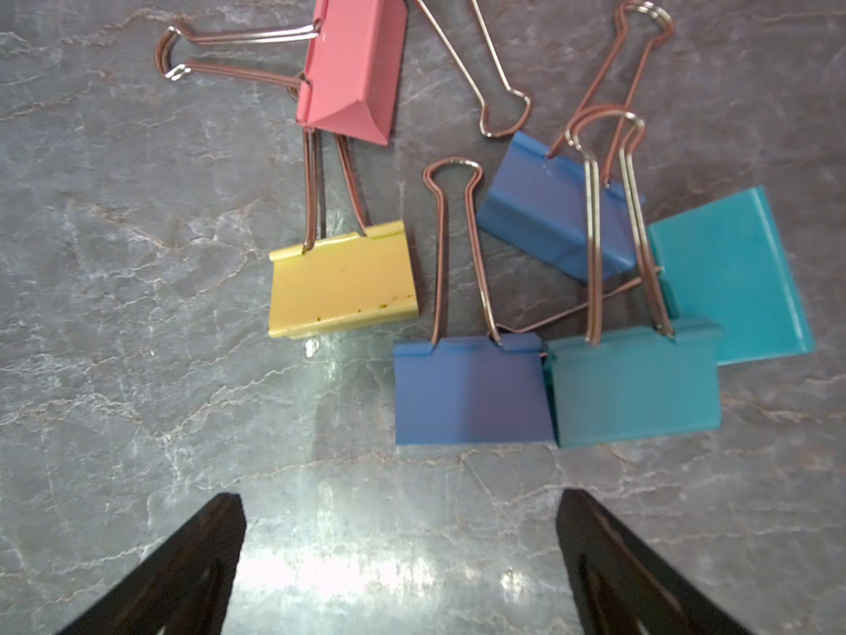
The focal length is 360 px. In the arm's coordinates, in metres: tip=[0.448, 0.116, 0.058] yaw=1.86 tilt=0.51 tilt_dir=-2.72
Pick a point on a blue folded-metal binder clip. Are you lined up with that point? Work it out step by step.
Blue folded-metal binder clip: at (717, 245)
Spot straight below the gripper: (406, 455)
Error right in the image ≈ 0.103 m
Error up in the image ≈ 0.073 m
Image right, in the arm's axes = (cos(yaw), sin(yaw)) = (cos(1.86), sin(1.86)) = (-0.285, 0.958)
Image up, in the arm's axes = (-sin(yaw), cos(yaw)) = (-0.958, -0.285)
Move = error right × image right + error up × image up = 0.103 × (-0.285, 0.958) + 0.073 × (-0.958, -0.285) = (-0.099, 0.078) m
Target = tip + move = (0.448, 0.116) + (-0.099, 0.078) = (0.349, 0.194) m
Distance to move = √((-0.099)² + 0.078²) = 0.126 m
Lined up (within 0.02 m)? 0.126 ≥ 0.02, so no
